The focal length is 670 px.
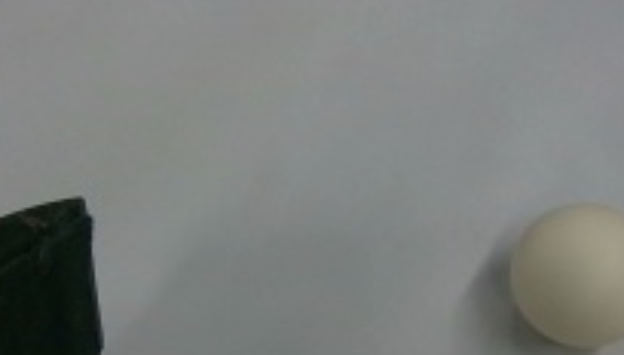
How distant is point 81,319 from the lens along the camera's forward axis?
83mm

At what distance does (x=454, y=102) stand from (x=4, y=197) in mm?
164

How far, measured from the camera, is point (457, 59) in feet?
0.856

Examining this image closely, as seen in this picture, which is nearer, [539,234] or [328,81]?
[539,234]

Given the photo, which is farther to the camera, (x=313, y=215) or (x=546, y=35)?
(x=546, y=35)

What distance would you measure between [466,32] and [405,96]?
44 mm

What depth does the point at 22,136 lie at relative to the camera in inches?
9.99

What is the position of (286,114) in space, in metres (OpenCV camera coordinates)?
(-0.009, -0.023, 0.250)

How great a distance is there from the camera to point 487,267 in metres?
0.207

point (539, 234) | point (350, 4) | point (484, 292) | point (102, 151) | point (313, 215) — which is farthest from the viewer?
point (350, 4)

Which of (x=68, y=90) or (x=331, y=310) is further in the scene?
(x=68, y=90)

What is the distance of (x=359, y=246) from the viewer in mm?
215

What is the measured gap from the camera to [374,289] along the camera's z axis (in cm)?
20.5

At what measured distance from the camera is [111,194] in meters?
0.235

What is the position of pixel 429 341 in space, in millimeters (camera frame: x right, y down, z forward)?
(35, 49, 194)

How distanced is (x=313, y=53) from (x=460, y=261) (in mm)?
108

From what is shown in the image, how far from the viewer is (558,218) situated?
17.5 centimetres

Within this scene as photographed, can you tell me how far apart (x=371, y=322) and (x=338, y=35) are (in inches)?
4.99

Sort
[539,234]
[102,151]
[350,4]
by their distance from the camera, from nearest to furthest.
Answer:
[539,234], [102,151], [350,4]

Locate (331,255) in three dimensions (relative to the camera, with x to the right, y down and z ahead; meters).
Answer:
(0.007, 0.025, 0.214)

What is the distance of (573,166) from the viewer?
0.227 m

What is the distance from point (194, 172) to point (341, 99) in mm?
61
